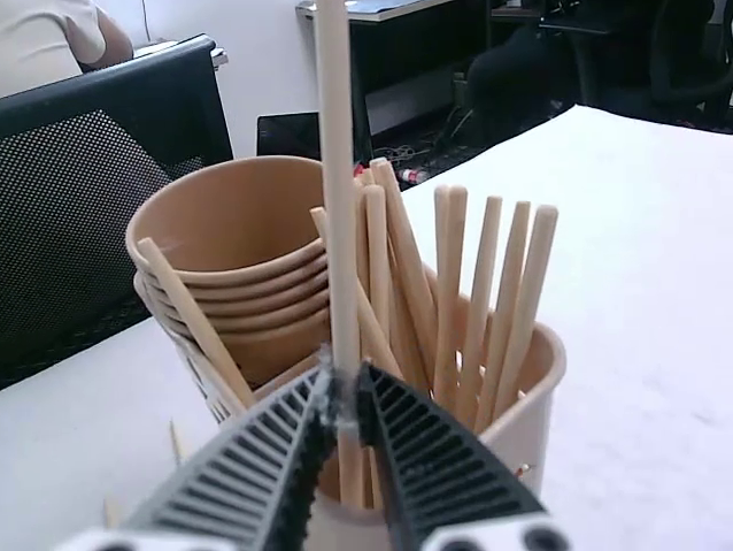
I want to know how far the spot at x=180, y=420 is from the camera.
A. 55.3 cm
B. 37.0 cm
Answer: B.
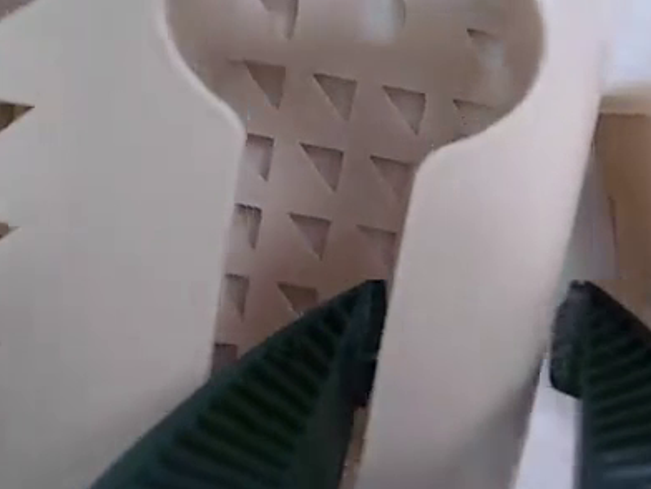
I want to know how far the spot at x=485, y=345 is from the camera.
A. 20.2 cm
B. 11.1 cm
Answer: B.
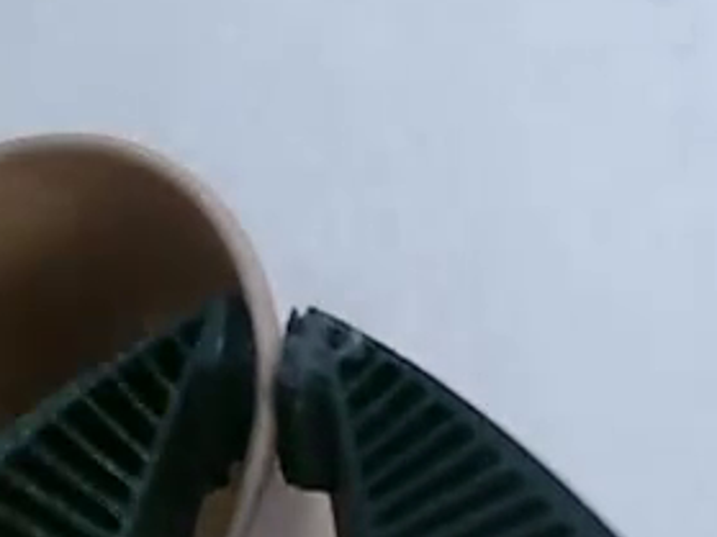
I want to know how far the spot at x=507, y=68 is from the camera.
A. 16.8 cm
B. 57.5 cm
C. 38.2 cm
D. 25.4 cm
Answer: C.
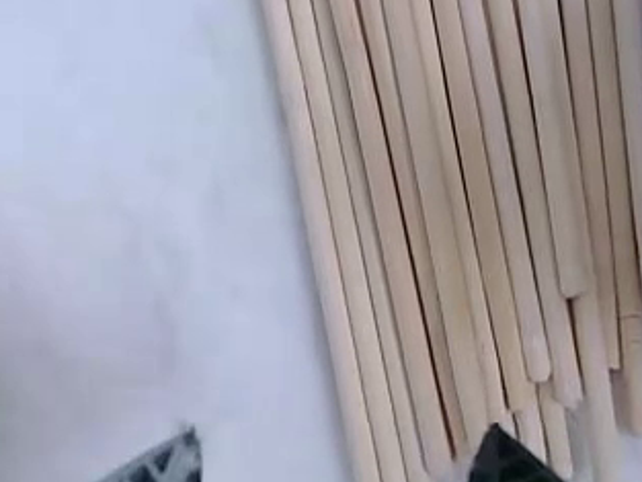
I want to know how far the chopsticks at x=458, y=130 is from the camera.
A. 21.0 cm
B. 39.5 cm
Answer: A.
